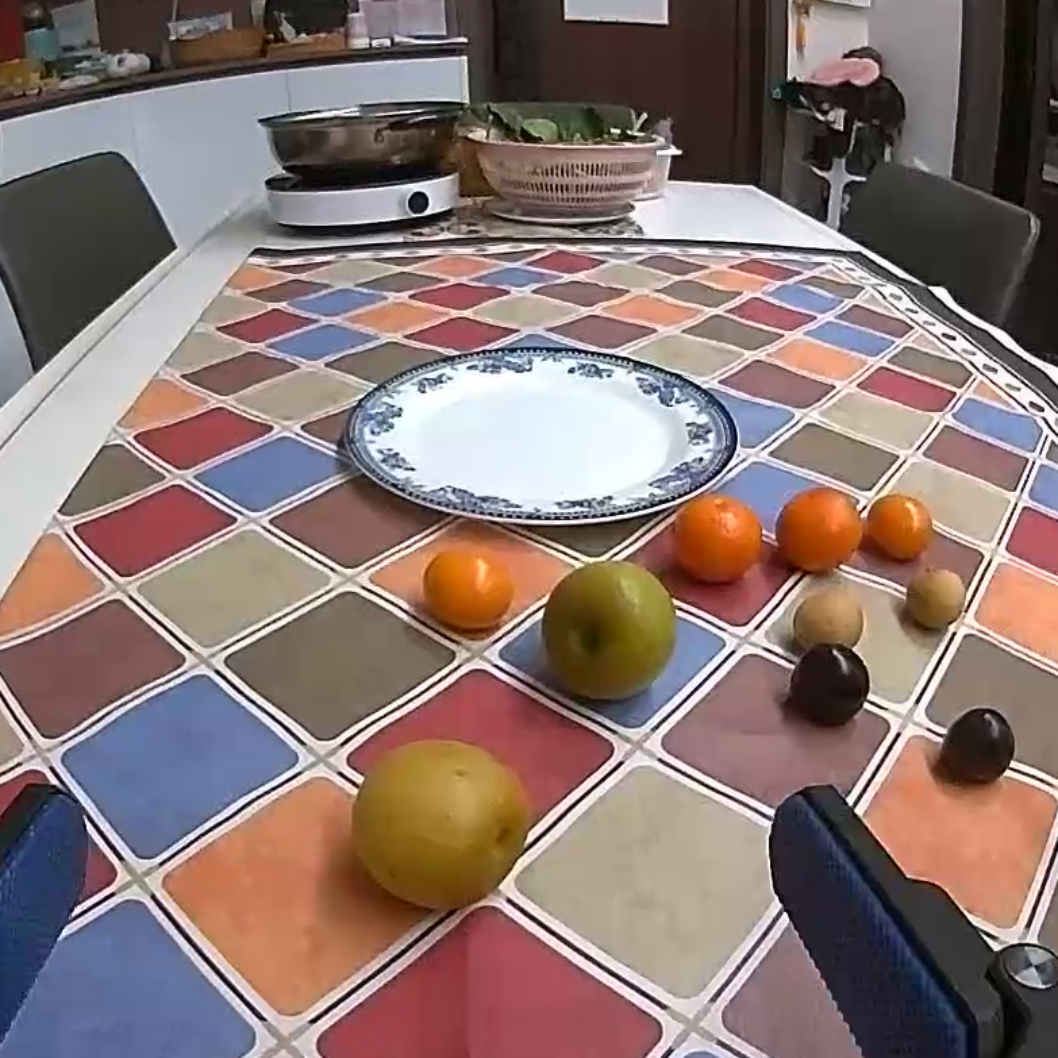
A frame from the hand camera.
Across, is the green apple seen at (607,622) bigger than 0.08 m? no
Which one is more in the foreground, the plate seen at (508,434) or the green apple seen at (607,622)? green apple
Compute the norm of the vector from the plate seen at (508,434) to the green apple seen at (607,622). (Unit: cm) 21.6
